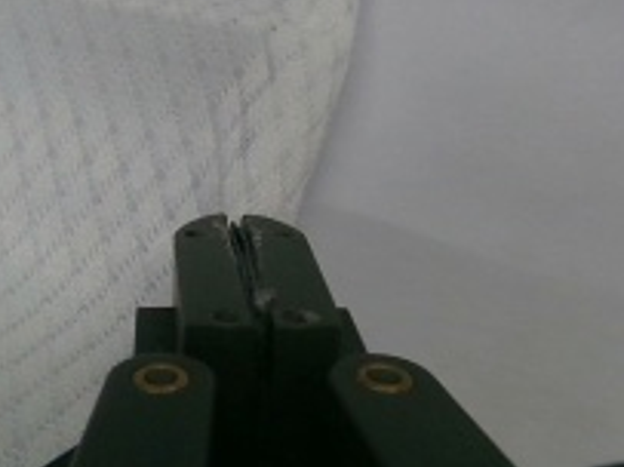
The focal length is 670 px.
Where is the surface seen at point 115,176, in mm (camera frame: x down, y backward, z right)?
(-10, -110, -33)

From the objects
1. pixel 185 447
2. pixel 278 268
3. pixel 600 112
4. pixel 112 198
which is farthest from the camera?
pixel 600 112

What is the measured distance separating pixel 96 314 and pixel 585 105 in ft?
0.31

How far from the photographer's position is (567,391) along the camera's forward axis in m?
0.12

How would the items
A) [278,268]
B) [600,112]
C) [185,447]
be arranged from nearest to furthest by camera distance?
[185,447] → [278,268] → [600,112]

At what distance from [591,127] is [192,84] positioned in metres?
0.07

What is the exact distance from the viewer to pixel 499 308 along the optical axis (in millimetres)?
118

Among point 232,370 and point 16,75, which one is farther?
point 16,75

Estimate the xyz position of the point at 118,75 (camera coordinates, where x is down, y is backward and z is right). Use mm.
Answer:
(-29, -117, -35)

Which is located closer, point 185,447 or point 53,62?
point 185,447

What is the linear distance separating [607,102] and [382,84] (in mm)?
40

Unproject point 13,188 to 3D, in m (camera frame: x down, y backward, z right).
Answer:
(-0.008, -0.109, -0.051)

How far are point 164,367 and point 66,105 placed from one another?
0.07 m

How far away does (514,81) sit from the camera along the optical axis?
5.15 inches

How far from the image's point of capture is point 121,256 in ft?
0.34

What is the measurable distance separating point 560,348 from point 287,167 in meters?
0.05

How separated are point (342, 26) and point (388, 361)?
66mm

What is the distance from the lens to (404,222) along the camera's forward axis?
12.2cm

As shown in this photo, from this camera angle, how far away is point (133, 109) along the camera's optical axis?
0.375 ft

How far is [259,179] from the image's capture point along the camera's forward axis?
0.10m

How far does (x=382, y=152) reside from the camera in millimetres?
126

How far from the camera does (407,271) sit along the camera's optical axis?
0.12 m

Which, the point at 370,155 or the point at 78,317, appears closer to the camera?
the point at 78,317
